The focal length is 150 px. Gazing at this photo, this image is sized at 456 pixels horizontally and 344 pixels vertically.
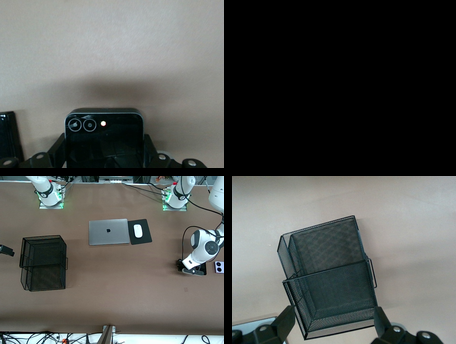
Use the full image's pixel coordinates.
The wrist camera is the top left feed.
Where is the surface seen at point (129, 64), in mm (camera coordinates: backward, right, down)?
(-144, 17, -19)

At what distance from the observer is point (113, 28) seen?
14.1 centimetres

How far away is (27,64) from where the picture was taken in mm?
149

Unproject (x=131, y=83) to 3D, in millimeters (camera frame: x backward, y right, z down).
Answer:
(-146, 19, -1)

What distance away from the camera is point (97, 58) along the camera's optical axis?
5.70 inches

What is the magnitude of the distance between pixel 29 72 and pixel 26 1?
6.8 centimetres

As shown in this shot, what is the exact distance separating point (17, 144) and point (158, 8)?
194mm

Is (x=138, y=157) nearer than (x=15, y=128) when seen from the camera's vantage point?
Yes

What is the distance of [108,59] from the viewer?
144mm

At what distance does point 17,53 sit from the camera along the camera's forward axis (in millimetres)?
148

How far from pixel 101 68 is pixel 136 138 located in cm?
7.2

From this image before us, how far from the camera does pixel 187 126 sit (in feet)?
0.488

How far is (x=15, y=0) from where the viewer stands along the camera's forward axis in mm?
142

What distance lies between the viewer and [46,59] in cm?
14.7
